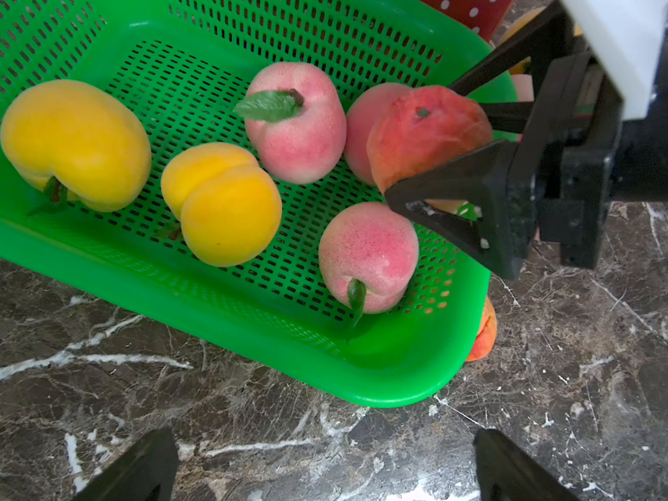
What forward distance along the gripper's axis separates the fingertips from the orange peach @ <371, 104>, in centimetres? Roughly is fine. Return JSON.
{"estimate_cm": 20}

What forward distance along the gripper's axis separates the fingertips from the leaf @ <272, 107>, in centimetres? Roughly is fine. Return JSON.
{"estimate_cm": 18}

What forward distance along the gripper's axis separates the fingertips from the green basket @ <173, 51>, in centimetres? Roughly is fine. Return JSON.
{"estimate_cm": 29}

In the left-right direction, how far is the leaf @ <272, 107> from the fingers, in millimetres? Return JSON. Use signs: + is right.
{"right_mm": -35}

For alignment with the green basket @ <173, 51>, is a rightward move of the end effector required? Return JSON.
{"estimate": false}

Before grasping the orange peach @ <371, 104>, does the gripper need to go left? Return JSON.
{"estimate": false}

